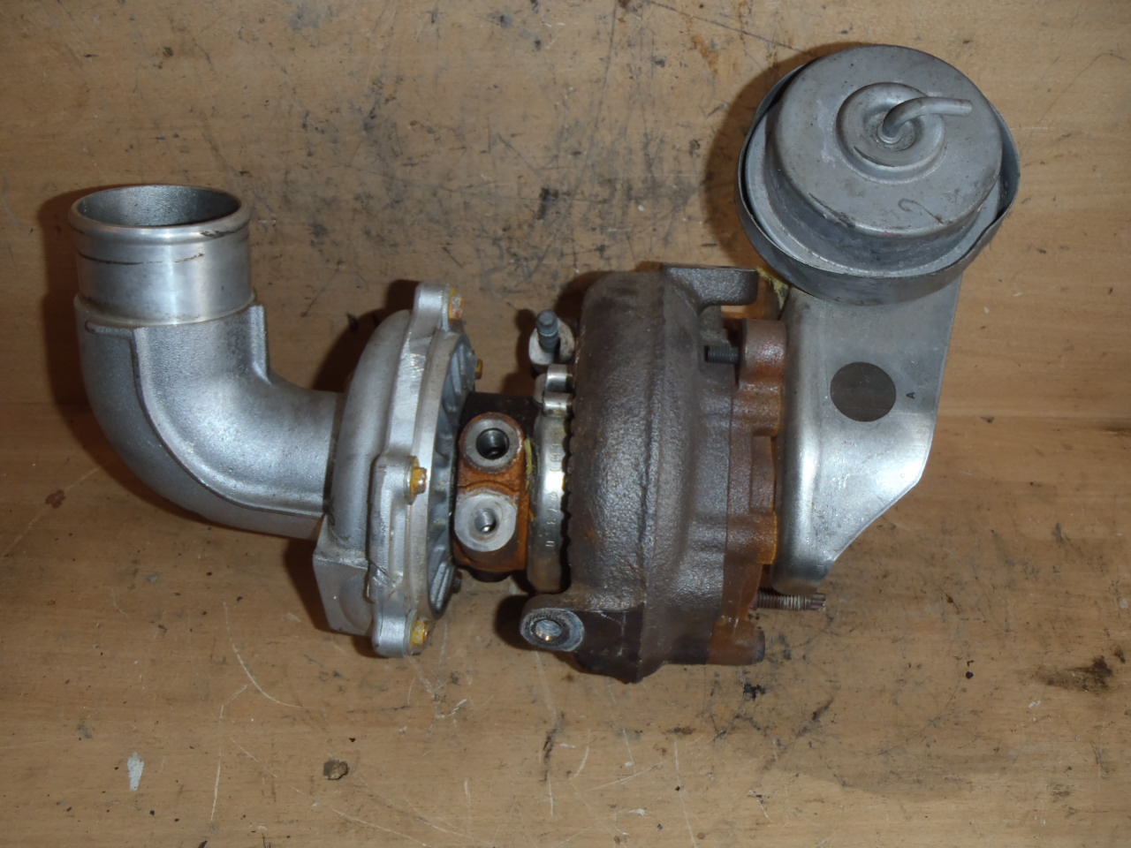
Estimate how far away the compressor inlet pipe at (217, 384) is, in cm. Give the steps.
Opposite edges: (126, 186), (301, 538)
Actual size ~ 13.8 cm
Apparent size = sqrt((301 - 126)**2 + (538 - 186)**2) = 393 px
Focal length ~ 1240 px
Distance = focal length * actual size / apparent size = 1240 * 13.8 / 393 = 43.5 cm
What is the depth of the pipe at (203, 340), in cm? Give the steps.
Opposite edges: (115, 188), (289, 537)
Actual size ~ 13.7 cm
Apparent size = sqrt((289 - 115)**2 + (537 - 188)**2) = 390 px
Distance = focal length * actual size / apparent size = 1240 * 13.7 / 390 = 43.6 cm
